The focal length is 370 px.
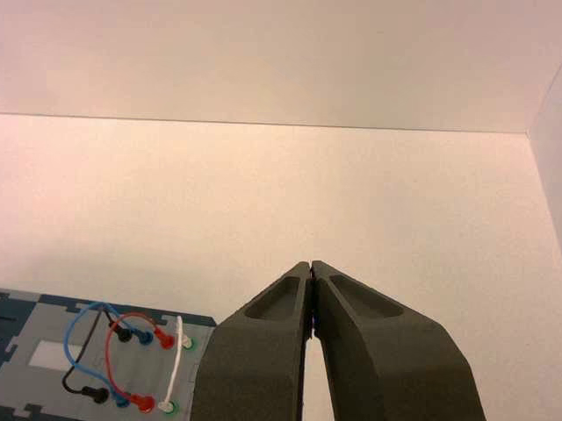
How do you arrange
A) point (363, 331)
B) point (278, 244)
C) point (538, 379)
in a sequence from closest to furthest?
point (363, 331), point (538, 379), point (278, 244)

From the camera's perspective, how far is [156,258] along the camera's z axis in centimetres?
52.8

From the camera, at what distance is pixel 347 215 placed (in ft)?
1.771

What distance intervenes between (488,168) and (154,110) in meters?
0.575

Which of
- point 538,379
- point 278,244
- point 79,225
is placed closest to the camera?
point 538,379

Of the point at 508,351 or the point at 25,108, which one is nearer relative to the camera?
the point at 508,351

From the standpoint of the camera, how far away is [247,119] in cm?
66.7

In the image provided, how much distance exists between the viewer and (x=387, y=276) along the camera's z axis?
1.572 ft

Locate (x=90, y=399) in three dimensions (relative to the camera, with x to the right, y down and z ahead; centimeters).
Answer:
(-17.6, 17.5, 34.4)

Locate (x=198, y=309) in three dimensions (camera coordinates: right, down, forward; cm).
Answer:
(-10.5, 12.6, 47.7)

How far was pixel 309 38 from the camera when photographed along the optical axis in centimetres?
53.3

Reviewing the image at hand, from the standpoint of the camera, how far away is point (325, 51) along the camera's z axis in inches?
21.45

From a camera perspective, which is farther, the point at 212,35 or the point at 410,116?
the point at 410,116

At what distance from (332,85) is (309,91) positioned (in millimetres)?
38

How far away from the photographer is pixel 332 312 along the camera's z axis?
0.334ft

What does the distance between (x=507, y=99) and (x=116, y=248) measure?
62.6 centimetres

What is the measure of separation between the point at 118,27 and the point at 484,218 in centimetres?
60.7

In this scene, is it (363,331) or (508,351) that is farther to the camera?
(508,351)

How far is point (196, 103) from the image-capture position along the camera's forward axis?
65.6 cm

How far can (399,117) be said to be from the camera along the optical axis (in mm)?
614

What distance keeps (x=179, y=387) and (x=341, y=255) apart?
0.258 metres

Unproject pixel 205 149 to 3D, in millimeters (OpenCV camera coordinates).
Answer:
(-130, -105, 644)

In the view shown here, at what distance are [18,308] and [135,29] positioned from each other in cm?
41.7
